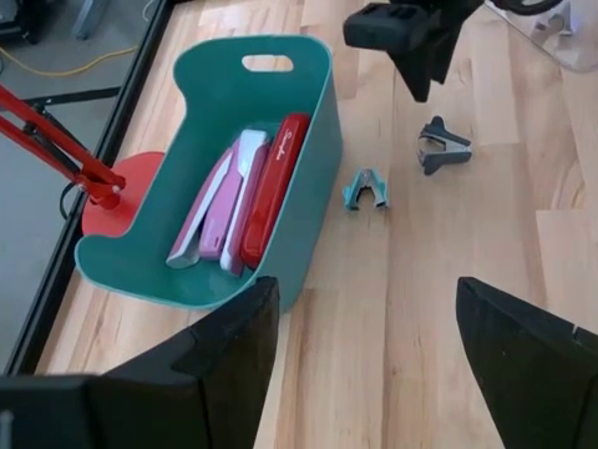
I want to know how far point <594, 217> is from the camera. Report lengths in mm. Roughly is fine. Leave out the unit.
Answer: 342
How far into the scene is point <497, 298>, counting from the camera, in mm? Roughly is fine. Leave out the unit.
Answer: 86
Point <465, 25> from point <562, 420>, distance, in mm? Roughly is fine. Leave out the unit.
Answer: 543
